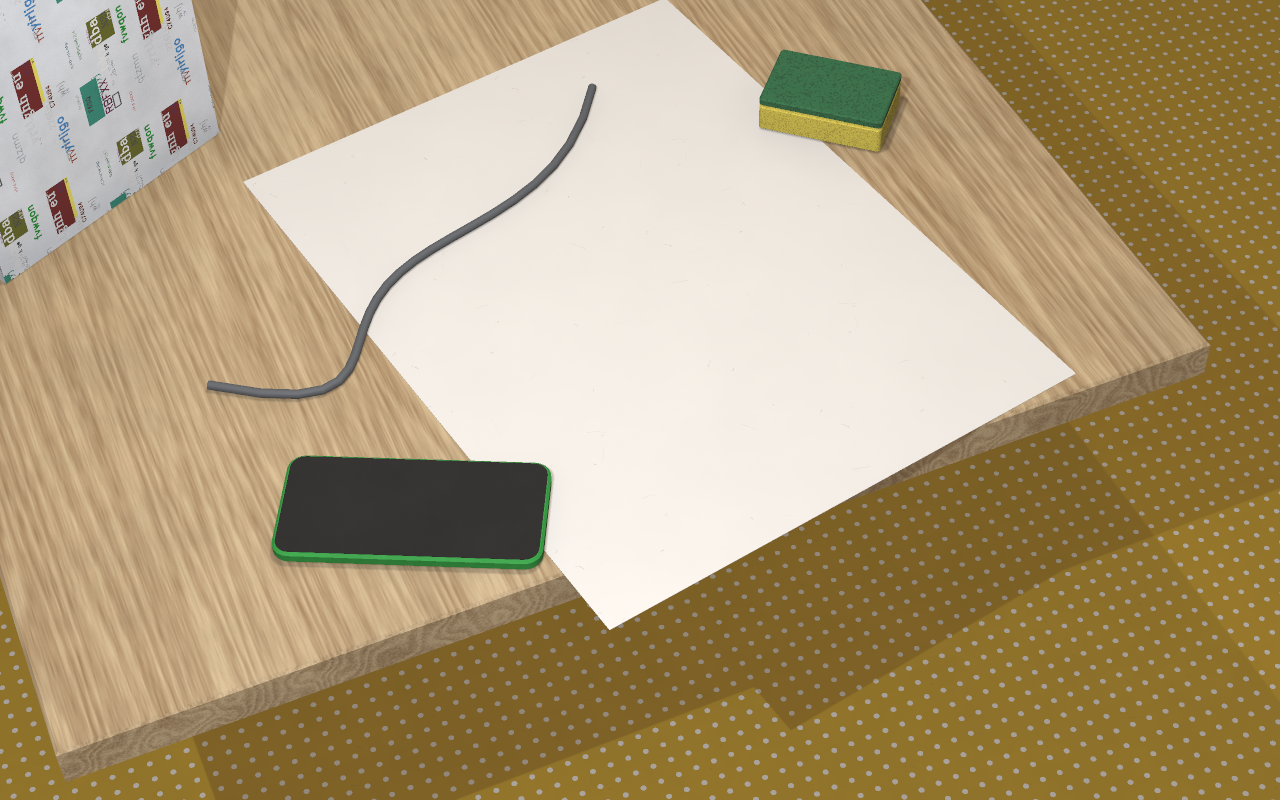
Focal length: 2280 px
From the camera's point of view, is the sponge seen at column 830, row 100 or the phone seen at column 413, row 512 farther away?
The sponge.

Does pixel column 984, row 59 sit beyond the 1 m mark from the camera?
Yep.

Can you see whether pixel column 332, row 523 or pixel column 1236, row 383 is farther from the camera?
Pixel column 1236, row 383.

